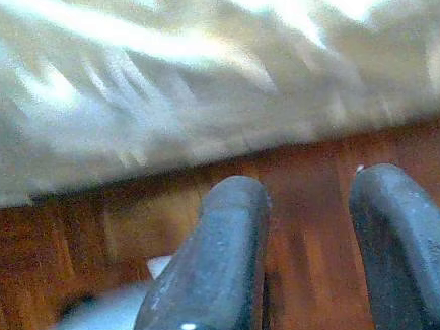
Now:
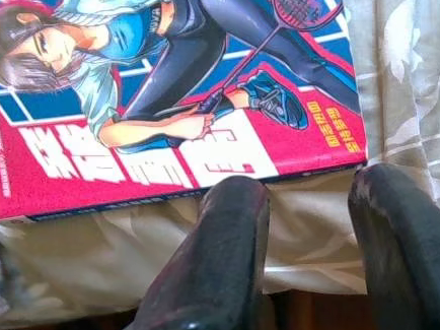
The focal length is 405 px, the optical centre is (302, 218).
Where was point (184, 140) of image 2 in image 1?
out of view
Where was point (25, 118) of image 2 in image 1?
out of view
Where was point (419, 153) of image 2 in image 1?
out of view
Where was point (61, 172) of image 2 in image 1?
out of view
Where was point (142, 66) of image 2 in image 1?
out of view
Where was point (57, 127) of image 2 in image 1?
out of view
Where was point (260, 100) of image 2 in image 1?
out of view
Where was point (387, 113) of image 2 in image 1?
out of view
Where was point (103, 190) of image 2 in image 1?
out of view
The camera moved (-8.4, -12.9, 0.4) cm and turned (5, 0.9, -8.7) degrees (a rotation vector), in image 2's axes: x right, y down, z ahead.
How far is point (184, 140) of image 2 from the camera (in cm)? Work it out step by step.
Match in image 1: out of view, so can't triangulate
Estimated depth ≈ 22.9 cm
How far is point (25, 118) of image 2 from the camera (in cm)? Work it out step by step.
Match in image 1: out of view, so can't triangulate
Estimated depth ≈ 22.6 cm
